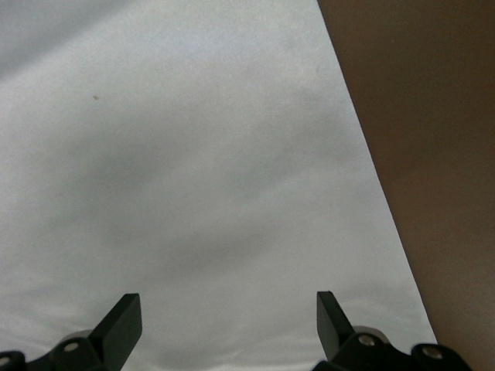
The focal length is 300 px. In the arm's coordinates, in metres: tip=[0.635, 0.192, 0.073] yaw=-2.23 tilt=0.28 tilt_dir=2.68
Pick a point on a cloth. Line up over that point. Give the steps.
Cloth: at (186, 165)
Spot straight below the gripper: (229, 228)
Gap right in the image ≈ -0.028 m
Gap up in the image ≈ 0.051 m
Image right, in the arm's axes = (cos(yaw), sin(yaw)) = (cos(-2.23), sin(-2.23)) = (-0.612, -0.790)
Image up, in the arm's axes = (-sin(yaw), cos(yaw)) = (0.790, -0.612)
Move = gap right × image right + gap up × image up = -0.028 × (-0.612, -0.790) + 0.051 × (0.790, -0.612) = (0.057, -0.009) m
Target = tip + move = (0.635, 0.192) + (0.057, -0.009) = (0.692, 0.183) m
Length of the move = √(0.057² + (-0.009)²) = 0.058 m
Lined up to begin with (within 0.02 m)? 0.058 ≥ 0.02, so no
